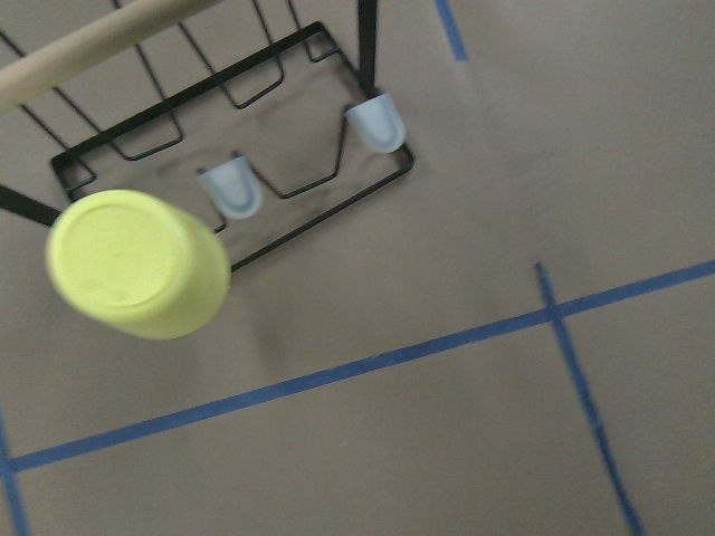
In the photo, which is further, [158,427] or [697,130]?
[697,130]

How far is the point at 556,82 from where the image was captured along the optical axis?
41.6 centimetres

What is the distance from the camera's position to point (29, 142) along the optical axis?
0.376 m

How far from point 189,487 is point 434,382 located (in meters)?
0.180

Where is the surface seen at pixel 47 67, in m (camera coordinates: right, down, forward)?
(-0.132, -0.086, 0.219)

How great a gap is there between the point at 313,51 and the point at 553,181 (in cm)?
21.2

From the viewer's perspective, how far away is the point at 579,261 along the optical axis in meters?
0.391

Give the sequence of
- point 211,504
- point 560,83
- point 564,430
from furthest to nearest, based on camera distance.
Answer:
point 560,83 > point 564,430 > point 211,504

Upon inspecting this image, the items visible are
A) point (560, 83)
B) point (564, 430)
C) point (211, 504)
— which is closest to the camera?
point (211, 504)

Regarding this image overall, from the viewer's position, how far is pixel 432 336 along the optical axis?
37.4 centimetres

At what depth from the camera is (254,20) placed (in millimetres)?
407

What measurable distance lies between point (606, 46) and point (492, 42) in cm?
9.6

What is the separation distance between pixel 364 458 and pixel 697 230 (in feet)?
1.007

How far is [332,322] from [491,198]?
0.500ft

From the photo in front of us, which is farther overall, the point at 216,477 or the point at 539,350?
the point at 539,350

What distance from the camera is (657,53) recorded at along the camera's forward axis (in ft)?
1.402

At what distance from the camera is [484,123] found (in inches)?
15.96

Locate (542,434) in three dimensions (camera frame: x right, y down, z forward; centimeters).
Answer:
(13.0, 11.6, 36.6)

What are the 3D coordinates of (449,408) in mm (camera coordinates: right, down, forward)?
(64, 97, 366)

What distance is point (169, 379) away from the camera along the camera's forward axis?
357 mm

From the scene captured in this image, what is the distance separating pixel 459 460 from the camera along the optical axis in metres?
0.360

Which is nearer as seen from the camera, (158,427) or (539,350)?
(158,427)
